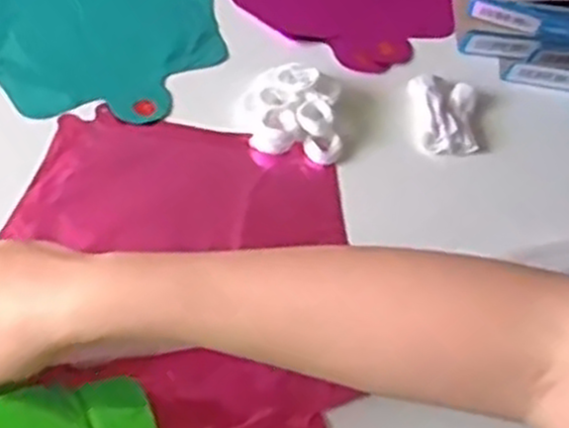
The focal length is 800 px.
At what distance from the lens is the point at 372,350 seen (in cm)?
35.1

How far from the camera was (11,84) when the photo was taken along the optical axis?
56.7 cm

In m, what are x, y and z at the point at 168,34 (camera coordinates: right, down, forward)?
(-0.092, -0.143, 0.616)

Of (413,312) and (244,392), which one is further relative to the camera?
(244,392)

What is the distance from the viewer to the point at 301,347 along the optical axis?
1.162 ft

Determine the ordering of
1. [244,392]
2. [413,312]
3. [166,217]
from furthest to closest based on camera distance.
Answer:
[166,217] → [244,392] → [413,312]

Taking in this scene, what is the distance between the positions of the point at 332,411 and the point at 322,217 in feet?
0.436

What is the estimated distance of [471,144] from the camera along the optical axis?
1.878 feet

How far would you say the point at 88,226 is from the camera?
50.1 cm

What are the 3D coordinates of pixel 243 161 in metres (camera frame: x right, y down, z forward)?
(-0.029, -0.036, 0.547)

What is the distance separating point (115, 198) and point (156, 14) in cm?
18.8

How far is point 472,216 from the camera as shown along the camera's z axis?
0.551 metres

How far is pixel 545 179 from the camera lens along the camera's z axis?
22.52 inches

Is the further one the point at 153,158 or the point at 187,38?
the point at 187,38

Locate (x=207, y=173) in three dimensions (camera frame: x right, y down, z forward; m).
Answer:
(-0.053, -0.027, 0.536)

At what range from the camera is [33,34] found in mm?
597

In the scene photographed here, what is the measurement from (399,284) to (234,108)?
10.14 inches

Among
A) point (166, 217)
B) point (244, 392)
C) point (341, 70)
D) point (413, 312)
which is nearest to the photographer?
point (413, 312)

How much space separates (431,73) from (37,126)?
0.979ft

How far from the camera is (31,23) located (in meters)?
0.602

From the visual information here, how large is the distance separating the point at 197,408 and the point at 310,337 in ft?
0.441

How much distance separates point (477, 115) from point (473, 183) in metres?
0.059
